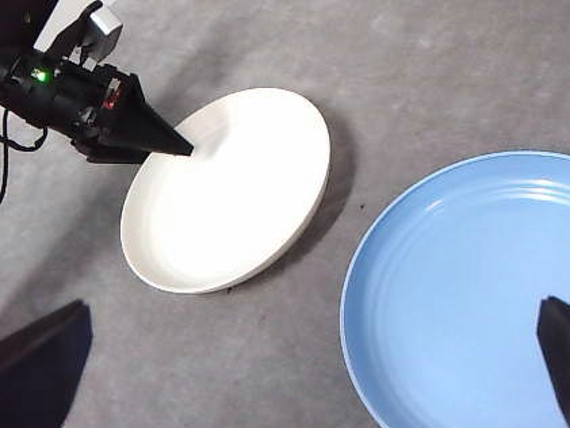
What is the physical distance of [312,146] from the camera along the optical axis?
481mm

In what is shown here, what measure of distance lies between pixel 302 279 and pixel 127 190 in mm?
241

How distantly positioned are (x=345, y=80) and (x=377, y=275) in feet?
0.685

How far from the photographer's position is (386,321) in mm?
389

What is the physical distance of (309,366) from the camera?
41.0 centimetres

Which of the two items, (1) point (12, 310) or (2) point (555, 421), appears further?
(1) point (12, 310)

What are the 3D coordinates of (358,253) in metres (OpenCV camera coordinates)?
(0.048, 0.026, 0.403)

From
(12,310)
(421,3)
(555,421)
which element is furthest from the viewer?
(12,310)

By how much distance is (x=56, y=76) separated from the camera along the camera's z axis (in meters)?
0.473

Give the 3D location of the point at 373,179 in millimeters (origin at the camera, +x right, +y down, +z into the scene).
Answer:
(67, -26, 463)

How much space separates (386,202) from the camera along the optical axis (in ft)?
1.465

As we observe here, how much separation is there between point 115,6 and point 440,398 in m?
0.699

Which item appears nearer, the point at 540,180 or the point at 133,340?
the point at 540,180

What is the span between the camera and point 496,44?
47.7cm

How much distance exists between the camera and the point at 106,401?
1.566 feet

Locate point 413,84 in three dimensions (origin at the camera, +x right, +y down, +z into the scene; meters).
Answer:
(0.107, -0.107, 0.495)

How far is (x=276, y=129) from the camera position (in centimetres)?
52.5

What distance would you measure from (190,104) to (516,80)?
1.082 feet

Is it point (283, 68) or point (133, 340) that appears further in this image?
point (283, 68)

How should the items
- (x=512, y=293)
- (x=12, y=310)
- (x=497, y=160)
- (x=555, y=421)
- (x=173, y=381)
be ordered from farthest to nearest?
(x=12, y=310) > (x=173, y=381) > (x=497, y=160) > (x=512, y=293) > (x=555, y=421)

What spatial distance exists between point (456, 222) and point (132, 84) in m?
0.282

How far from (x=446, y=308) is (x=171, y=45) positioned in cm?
48.0

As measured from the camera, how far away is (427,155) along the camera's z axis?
1.481 feet
